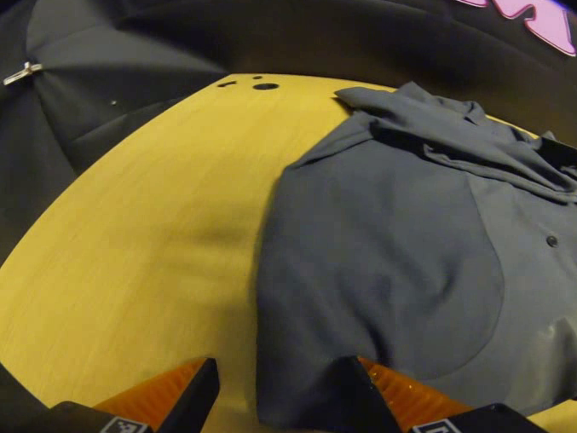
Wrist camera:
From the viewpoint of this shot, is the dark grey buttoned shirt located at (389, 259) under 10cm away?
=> no
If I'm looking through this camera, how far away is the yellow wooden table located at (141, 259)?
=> ~18.4cm
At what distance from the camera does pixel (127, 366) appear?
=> ~12.1cm
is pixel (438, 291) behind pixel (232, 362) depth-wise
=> yes
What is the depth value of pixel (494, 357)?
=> ~11.6cm
